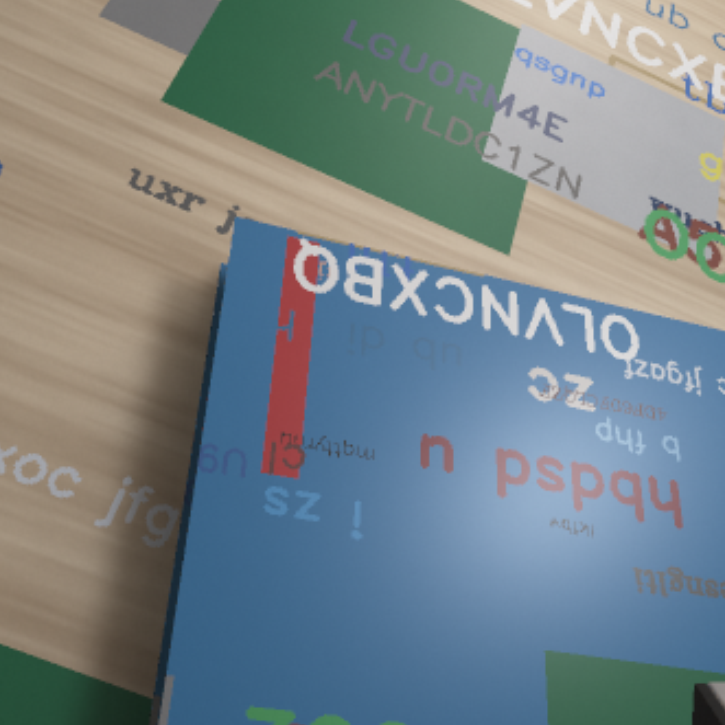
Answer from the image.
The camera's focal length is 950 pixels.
Seen from the camera, the book at x=452, y=634 lies at a depth of 16.7 cm.
Between the point at x=382, y=472 and the point at x=537, y=334, the one lying at greater depth is the point at x=537, y=334.
In the comparison between the point at x=266, y=47 and the point at x=610, y=309, the closer to the camera is the point at x=610, y=309.
Along the camera's viewing axis, the point at x=526, y=447 is 19.1 cm out.
Comparing the point at x=206, y=154 with the point at x=399, y=723, the nearer to the camera is the point at x=399, y=723.
Measured in 3D, the distance from the book at x=452, y=634 to the point at x=526, y=447 is 4.3 cm.
